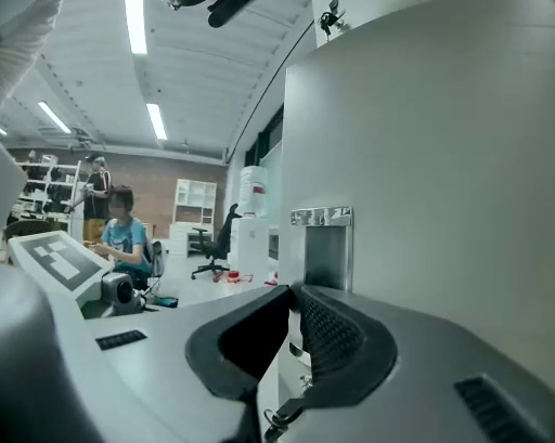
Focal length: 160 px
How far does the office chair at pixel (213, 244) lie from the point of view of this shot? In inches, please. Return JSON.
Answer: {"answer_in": 94.9}
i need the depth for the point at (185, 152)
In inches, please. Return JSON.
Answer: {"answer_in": 151.9}
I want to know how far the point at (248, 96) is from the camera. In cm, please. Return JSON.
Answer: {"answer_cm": 226.1}
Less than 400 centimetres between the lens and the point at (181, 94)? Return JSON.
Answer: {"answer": true}
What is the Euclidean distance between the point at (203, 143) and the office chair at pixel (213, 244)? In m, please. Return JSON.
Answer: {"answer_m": 2.864}
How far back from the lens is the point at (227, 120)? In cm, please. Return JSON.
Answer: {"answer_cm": 291.7}
